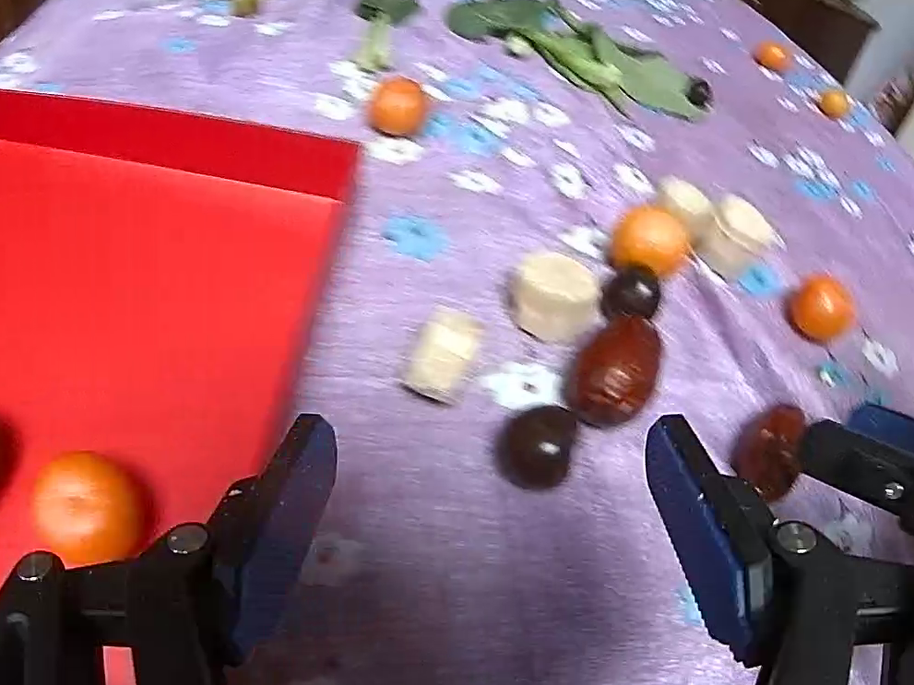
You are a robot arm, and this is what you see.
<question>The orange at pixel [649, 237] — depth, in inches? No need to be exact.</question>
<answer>Looks like 9 in.</answer>
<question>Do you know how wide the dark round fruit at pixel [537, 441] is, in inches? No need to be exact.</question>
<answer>roughly 1 in</answer>
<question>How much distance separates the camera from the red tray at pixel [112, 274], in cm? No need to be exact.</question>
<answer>Approximately 19 cm.</answer>
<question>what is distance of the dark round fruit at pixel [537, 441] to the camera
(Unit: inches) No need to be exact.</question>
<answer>Its depth is about 7 in.</answer>
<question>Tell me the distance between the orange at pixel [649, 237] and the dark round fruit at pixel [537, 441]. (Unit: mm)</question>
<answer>I'd say 110 mm.</answer>
